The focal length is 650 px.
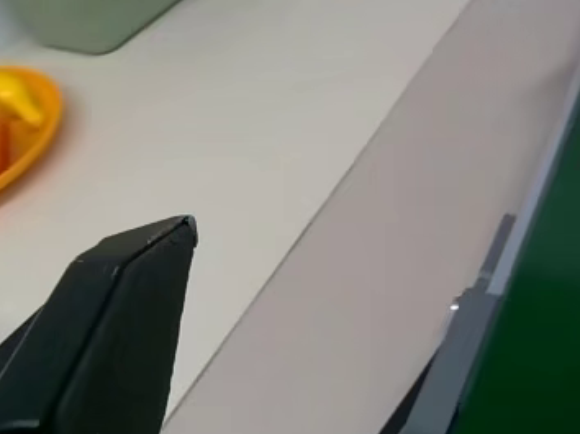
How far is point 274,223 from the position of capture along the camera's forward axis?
39.4cm

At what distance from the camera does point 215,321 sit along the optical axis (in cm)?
34.7

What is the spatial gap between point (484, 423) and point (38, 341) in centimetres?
16.9

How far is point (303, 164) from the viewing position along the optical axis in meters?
0.429

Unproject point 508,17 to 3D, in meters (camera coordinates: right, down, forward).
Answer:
(0.184, -0.169, 0.521)

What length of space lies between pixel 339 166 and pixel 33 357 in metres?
0.361

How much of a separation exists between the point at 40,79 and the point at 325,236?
29.5 centimetres

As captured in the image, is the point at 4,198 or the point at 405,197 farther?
the point at 4,198

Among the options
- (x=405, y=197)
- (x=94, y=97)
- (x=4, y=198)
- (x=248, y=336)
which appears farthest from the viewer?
(x=94, y=97)

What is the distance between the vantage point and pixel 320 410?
11.72 inches

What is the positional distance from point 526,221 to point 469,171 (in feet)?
0.450

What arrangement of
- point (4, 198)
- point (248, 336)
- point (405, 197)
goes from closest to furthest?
point (248, 336) → point (405, 197) → point (4, 198)

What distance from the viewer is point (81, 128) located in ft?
1.666

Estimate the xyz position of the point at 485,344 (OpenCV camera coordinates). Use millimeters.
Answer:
(69, 45, 223)

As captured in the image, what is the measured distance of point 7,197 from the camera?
460mm

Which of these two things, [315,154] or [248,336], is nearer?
[248,336]

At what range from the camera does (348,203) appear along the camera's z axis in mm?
394

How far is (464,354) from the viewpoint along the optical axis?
0.718 feet

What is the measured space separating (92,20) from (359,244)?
1.112ft

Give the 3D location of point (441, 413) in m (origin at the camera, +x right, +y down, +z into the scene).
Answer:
(0.049, 0.063, 0.205)

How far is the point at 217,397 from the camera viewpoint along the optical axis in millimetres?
315

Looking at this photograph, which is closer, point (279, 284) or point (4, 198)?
point (279, 284)

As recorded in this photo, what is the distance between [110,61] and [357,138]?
26.2cm
